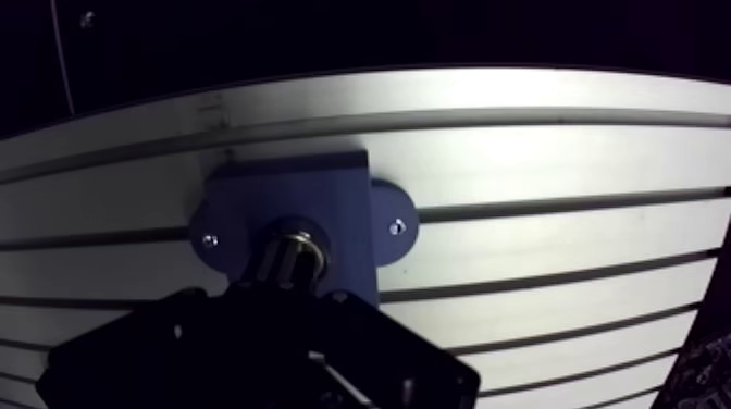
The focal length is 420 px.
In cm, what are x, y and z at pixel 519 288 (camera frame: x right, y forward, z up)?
(9.5, 23.5, -4.4)

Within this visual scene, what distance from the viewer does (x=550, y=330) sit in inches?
9.81

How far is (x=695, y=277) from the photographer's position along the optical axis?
236mm

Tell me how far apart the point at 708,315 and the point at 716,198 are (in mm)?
1992

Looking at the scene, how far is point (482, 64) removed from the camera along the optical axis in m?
0.18

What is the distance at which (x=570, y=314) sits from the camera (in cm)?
24.4

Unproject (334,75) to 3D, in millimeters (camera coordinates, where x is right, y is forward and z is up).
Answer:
(-12, 181, 63)

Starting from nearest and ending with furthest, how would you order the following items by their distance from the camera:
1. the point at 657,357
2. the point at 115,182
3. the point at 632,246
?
1. the point at 115,182
2. the point at 632,246
3. the point at 657,357

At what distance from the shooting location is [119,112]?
0.606ft

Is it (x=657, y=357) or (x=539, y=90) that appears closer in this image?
(x=539, y=90)

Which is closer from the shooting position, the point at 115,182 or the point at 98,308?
the point at 115,182

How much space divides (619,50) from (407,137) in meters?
0.12

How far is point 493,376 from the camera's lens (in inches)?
10.54

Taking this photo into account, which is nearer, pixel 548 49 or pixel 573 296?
pixel 548 49

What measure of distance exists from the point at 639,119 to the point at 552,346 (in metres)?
0.16

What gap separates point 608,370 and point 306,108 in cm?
29.8

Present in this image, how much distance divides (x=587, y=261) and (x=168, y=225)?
0.806 feet

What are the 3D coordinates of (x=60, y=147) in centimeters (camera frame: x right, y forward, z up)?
(-17.2, 19.1, 3.9)

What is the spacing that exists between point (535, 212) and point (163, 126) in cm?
20.0

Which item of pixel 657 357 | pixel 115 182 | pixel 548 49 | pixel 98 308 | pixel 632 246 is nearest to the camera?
pixel 548 49

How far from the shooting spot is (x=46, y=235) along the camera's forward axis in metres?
0.22

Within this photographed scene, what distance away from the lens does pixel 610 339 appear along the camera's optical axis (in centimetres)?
25.8

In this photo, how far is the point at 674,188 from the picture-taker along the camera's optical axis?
0.20 metres
